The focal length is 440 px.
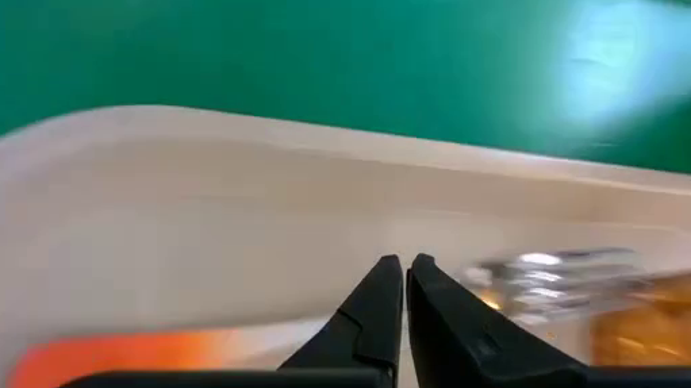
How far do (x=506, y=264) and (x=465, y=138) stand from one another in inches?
1.98

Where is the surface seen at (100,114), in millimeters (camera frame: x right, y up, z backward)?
(-61, 20, -113)

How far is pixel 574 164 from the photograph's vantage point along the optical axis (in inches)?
6.13

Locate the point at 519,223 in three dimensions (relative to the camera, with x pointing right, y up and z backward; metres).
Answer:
(0.067, -0.011, -0.165)

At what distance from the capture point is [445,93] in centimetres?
17.1

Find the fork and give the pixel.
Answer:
[102, 361]

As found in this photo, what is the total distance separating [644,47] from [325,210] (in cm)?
18.8

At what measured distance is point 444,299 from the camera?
0.079m

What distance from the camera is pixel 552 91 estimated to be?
188mm

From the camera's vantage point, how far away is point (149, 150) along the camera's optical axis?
0.390 ft

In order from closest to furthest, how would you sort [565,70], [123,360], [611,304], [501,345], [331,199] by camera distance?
[501,345] → [123,360] → [331,199] → [611,304] → [565,70]

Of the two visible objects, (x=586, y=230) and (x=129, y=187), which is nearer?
(x=129, y=187)

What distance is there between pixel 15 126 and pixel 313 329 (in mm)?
101

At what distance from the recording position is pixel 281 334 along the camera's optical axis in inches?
5.17

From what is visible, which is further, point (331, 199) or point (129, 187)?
point (331, 199)

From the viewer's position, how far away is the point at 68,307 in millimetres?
117

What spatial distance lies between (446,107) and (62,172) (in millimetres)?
127

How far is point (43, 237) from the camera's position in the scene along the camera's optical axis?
0.118m
